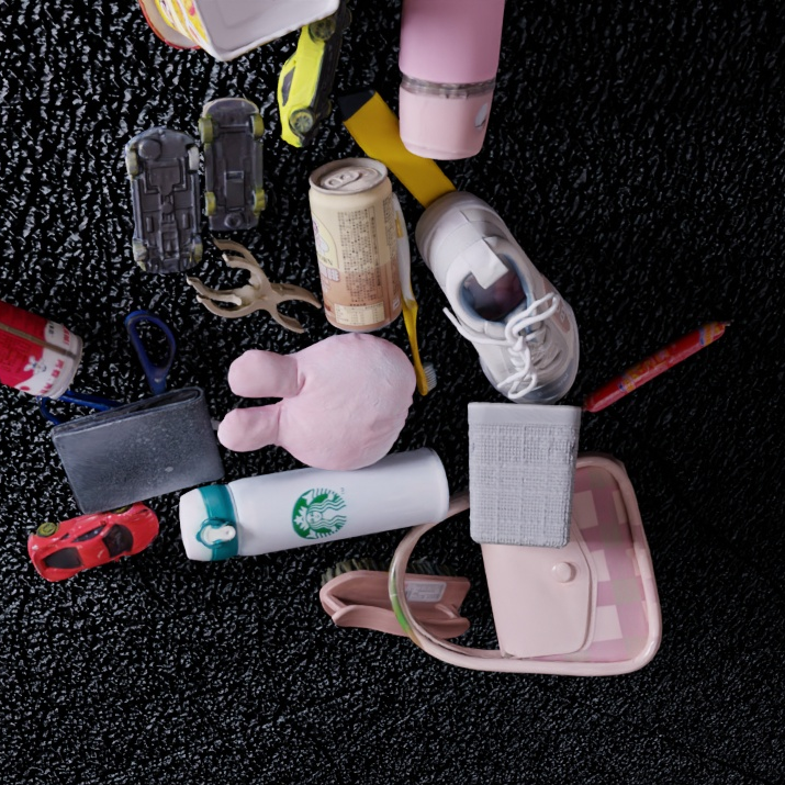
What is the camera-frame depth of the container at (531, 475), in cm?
83.8
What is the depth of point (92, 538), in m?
0.815
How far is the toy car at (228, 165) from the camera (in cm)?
67.8
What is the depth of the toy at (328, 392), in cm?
80.0
